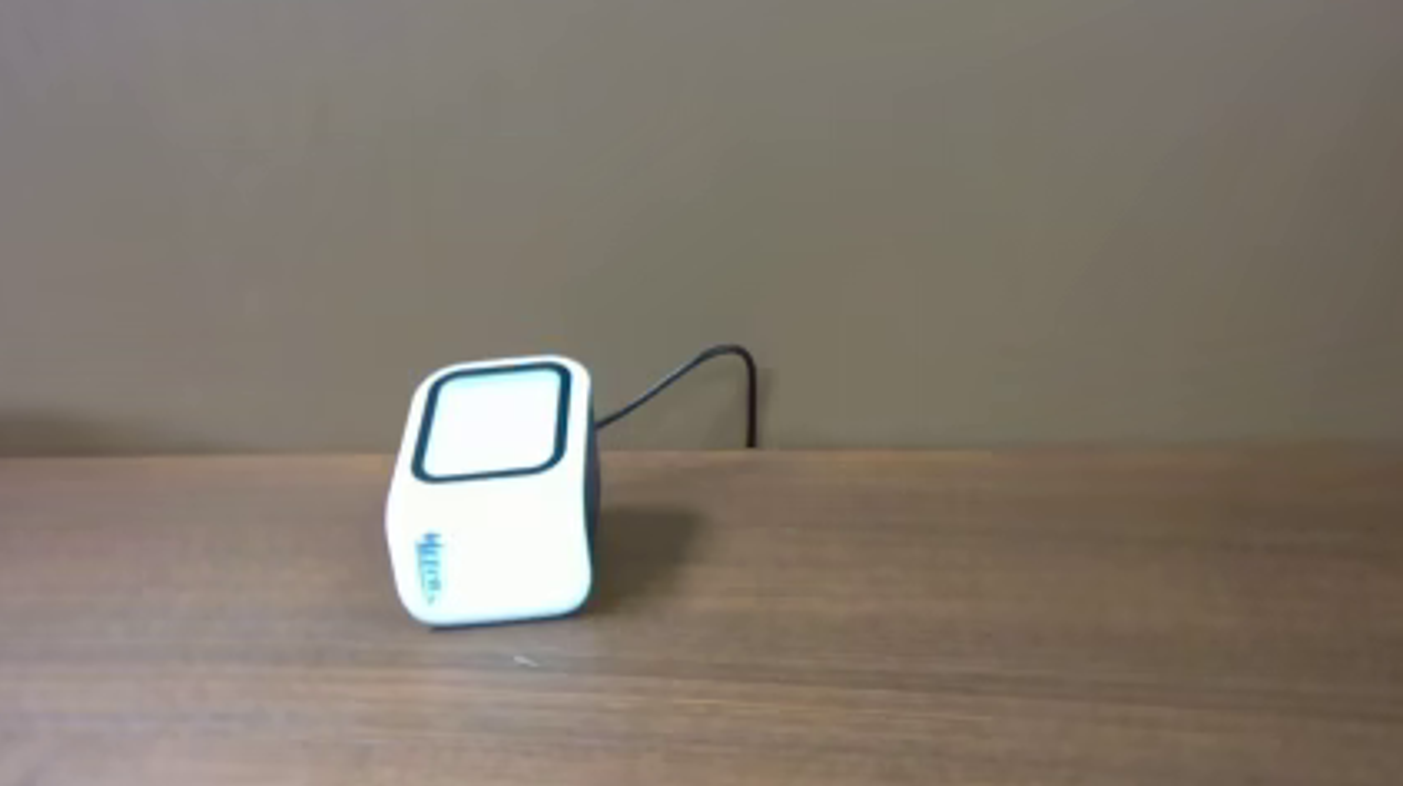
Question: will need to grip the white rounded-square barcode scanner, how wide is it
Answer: Roughly 9.3 cm.

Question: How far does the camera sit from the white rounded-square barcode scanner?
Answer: Depth: 48.2 cm.

